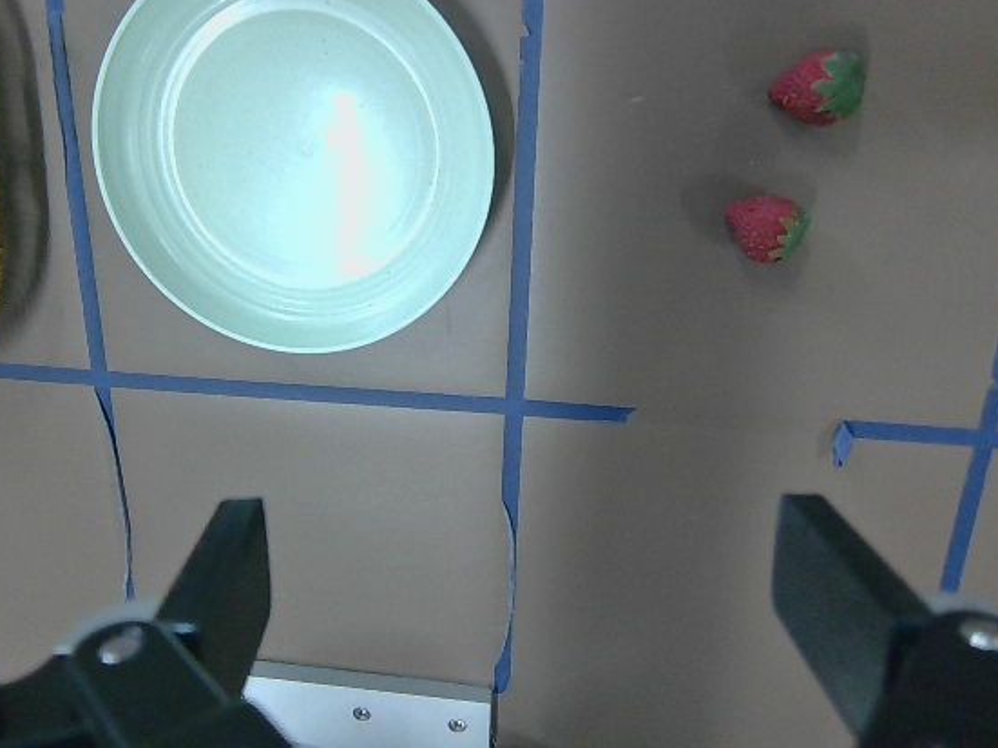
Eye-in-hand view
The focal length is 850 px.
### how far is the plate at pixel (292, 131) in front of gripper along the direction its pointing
Still 0.273 m.

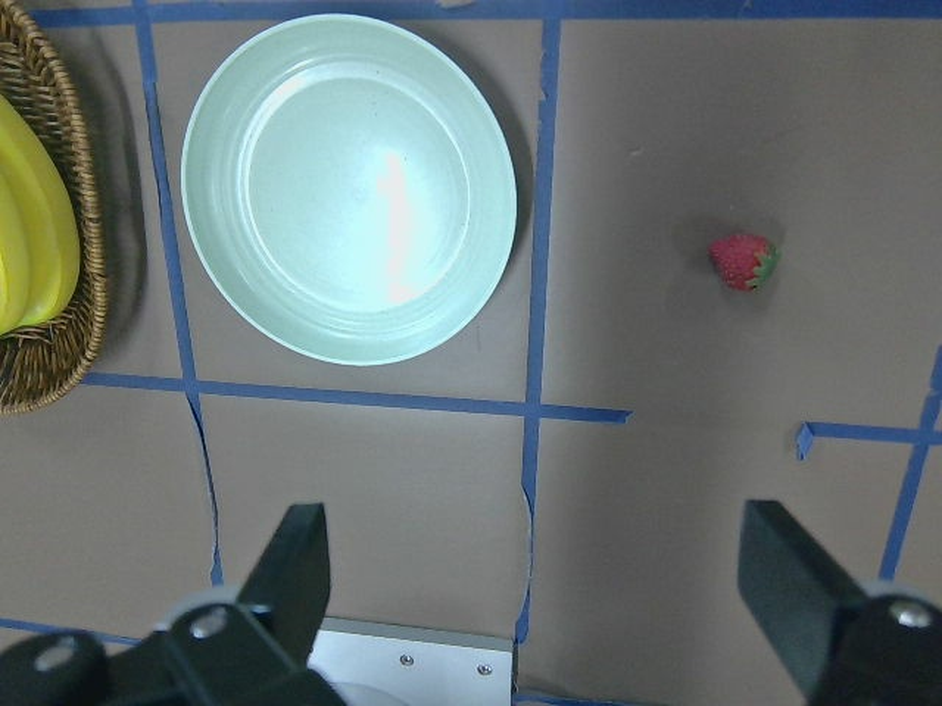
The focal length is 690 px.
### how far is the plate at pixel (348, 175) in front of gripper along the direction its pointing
Still 0.265 m.

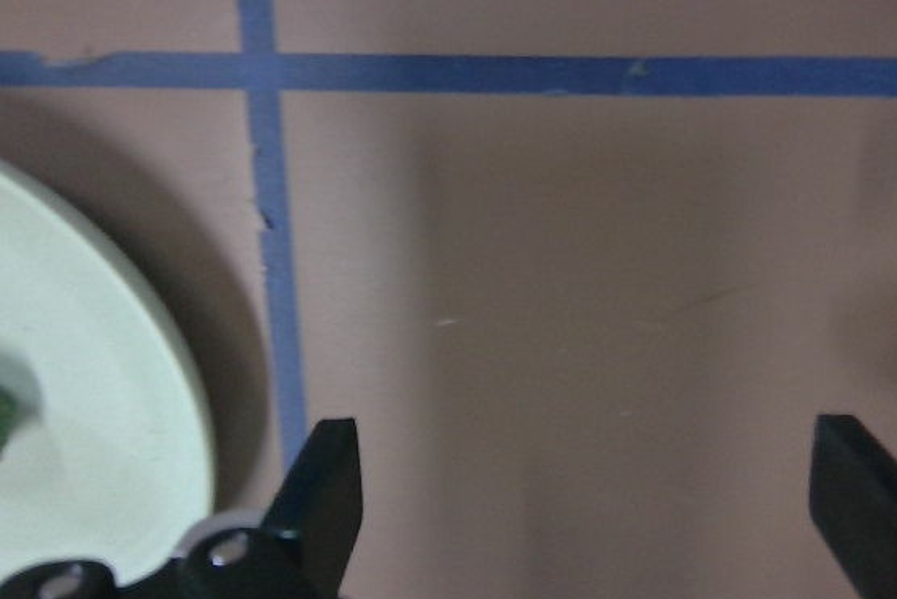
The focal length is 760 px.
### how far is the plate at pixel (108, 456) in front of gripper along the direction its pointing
Still 0.074 m.

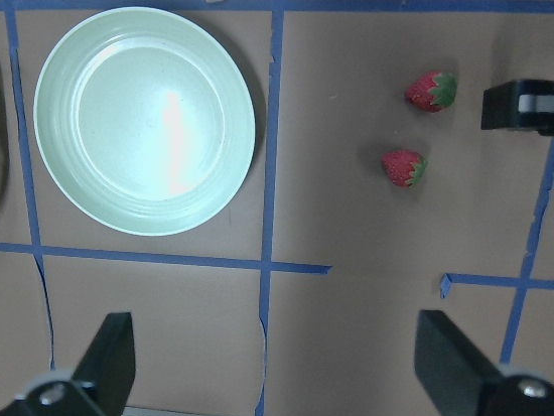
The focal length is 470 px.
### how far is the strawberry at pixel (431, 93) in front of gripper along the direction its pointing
Still 0.228 m.

